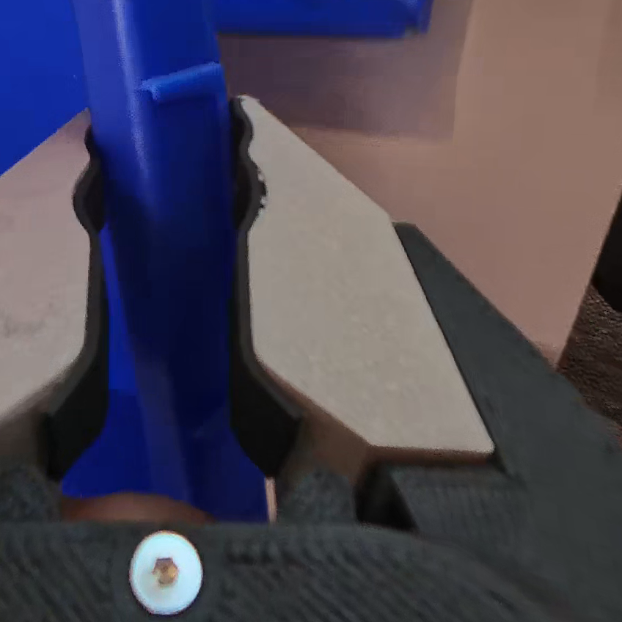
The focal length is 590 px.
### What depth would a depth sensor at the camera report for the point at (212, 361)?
Approx. 138 millimeters.

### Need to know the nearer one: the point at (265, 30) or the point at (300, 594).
The point at (300, 594).

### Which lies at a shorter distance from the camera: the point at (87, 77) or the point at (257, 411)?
The point at (257, 411).

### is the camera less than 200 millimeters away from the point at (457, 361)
Yep.

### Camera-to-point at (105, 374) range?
Approx. 81 millimeters.

